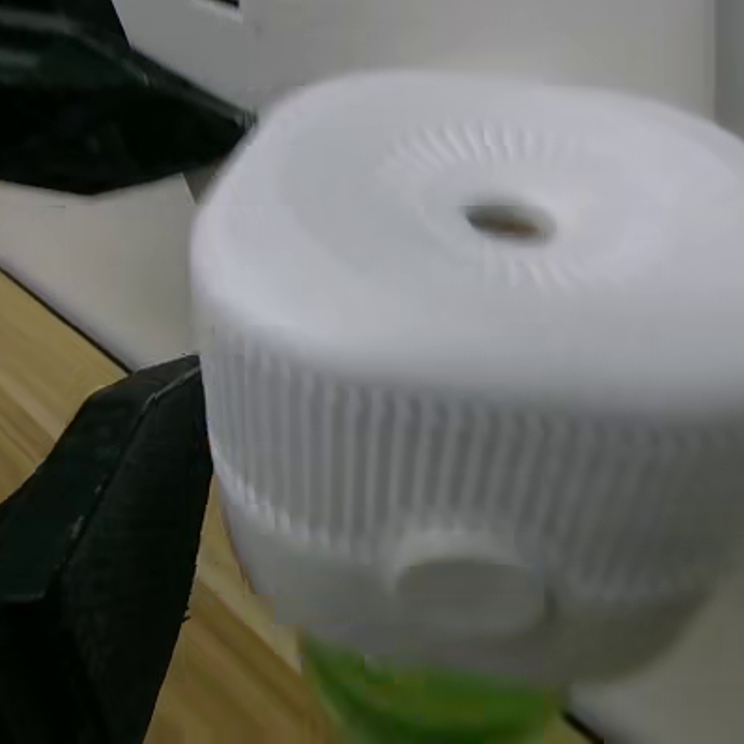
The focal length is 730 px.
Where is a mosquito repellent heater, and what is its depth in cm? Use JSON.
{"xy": [430, 243], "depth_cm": 7.0}
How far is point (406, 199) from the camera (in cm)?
7.7
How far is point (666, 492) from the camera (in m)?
0.062
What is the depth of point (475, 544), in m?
0.062
